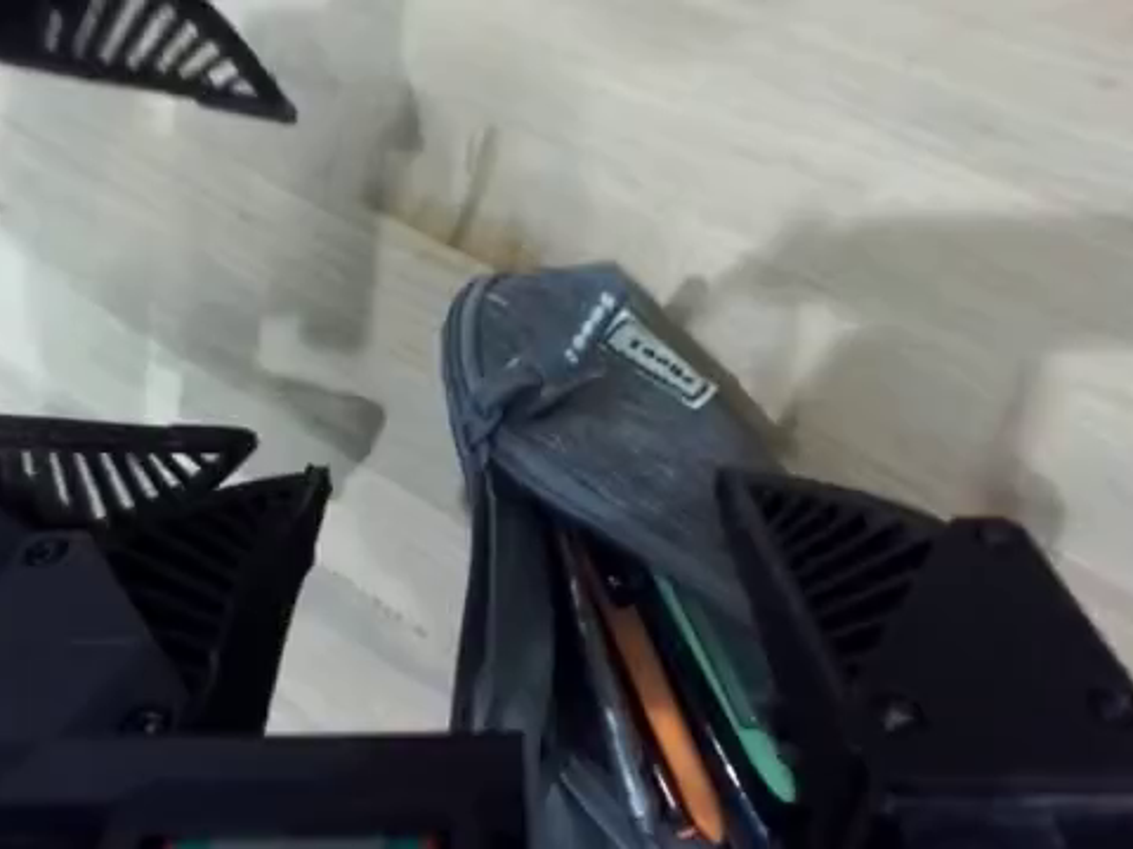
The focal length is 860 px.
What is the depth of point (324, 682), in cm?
35.4
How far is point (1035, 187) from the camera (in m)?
0.25
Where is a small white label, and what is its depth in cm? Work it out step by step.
Location: (631, 340)
Opposite edges: (612, 323), (705, 403)
Apparent size = sqrt((705 - 612)^2 + (403 - 323)^2) = 123 px
True size: about 3.7 cm
Depth = focal length * true size / apparent size = 860 * 3.7 / 123 = 25.9 cm
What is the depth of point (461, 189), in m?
0.31
